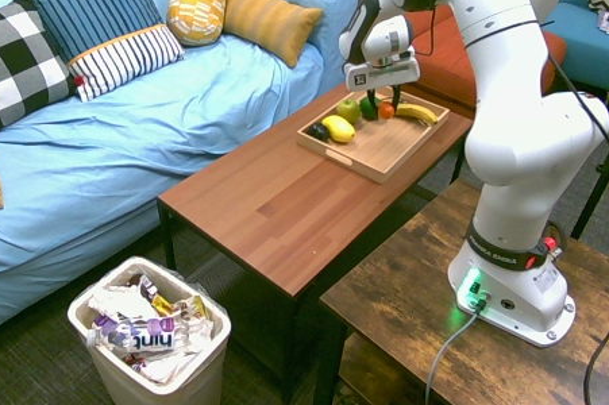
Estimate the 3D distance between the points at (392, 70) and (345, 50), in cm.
21.5
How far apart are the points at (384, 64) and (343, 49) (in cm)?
16.2
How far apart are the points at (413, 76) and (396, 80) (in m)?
0.048
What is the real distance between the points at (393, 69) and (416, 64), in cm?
6.1
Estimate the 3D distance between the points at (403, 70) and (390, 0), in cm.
37.5
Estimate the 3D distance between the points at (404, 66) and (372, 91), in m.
0.109
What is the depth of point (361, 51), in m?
1.261
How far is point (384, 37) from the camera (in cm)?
127.2
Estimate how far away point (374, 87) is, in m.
1.470
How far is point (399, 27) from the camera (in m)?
1.276
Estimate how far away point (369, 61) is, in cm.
129.5
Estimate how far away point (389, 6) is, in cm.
111.2
